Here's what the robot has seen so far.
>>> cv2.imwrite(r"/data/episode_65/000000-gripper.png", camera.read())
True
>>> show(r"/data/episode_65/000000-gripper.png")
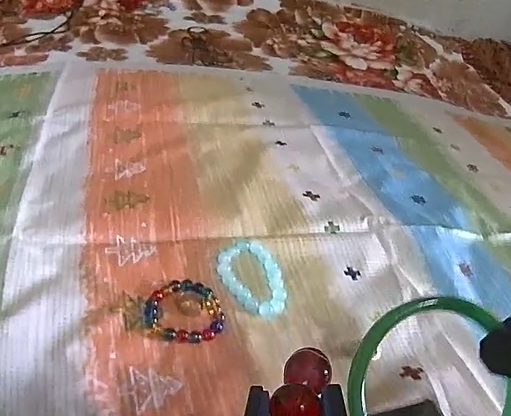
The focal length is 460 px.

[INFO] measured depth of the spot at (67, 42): 765 millimeters
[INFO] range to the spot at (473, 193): 600 millimeters
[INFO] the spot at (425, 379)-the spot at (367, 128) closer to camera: The spot at (425, 379)
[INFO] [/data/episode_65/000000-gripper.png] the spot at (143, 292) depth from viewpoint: 345 millimeters
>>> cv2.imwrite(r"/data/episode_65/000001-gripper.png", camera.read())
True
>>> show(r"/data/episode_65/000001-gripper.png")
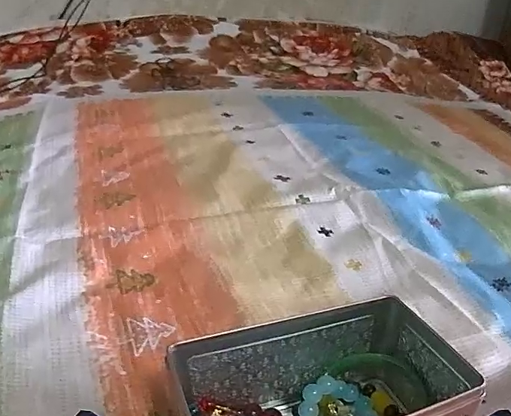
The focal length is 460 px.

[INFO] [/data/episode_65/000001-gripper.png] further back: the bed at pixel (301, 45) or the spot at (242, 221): The bed at pixel (301, 45)
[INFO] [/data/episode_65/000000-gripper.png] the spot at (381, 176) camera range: 567 millimeters
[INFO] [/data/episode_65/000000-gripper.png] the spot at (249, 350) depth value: 316 millimeters
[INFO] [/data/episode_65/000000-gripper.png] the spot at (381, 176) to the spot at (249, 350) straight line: 331 millimeters
